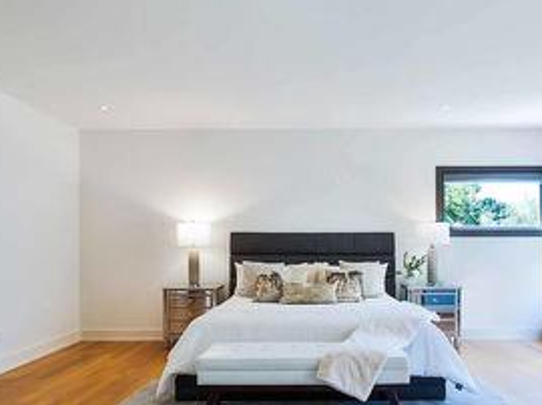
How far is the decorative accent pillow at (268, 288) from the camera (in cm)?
489.5
